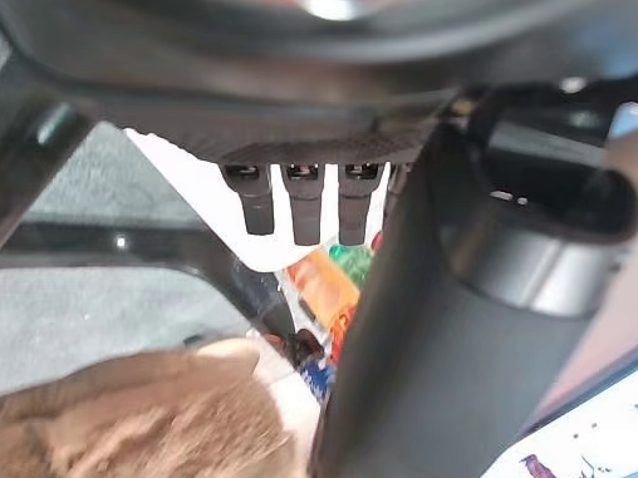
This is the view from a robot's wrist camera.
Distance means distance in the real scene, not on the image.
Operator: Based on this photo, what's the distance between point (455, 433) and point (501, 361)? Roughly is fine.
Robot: 0.02 m
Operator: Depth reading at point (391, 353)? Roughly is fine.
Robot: 0.07 m
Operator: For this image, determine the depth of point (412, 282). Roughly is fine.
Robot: 0.07 m
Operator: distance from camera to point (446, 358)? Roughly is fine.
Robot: 0.07 m
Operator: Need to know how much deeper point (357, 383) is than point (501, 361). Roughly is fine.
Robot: 0.02 m
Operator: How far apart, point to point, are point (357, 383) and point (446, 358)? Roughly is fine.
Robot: 0.03 m
